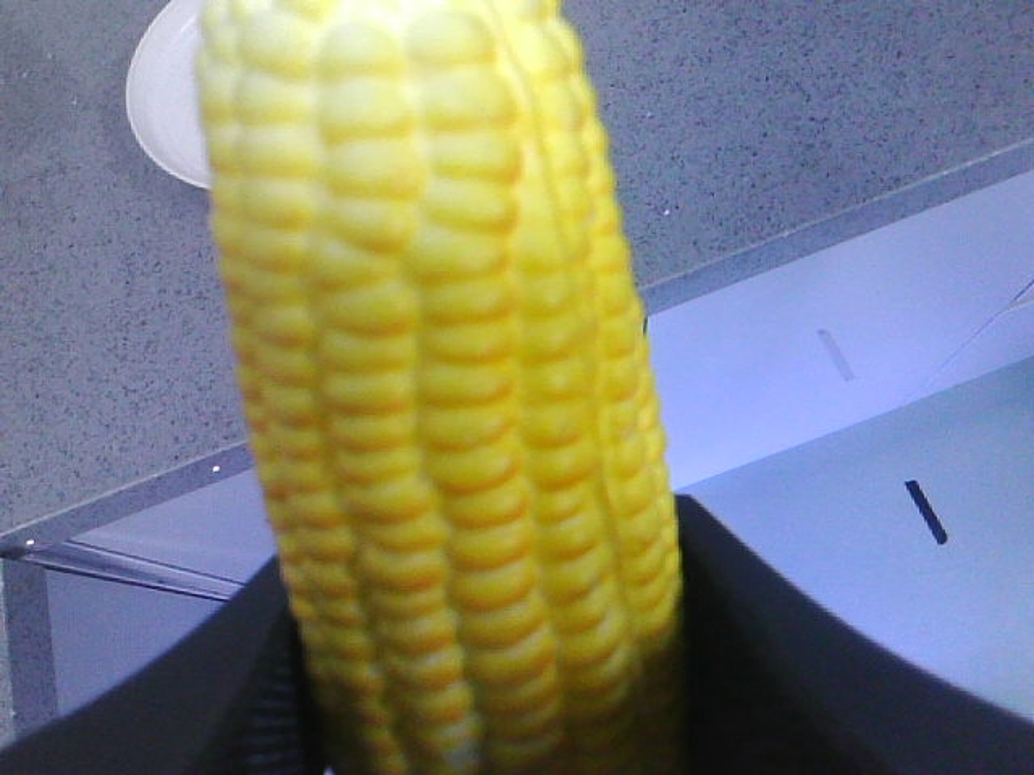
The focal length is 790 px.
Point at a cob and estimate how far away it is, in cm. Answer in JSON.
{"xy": [437, 310], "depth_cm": 7.5}
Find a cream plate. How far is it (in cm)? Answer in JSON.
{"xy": [159, 84], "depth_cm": 53.3}
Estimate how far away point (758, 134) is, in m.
0.471
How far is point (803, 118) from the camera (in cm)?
47.1
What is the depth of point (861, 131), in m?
0.462
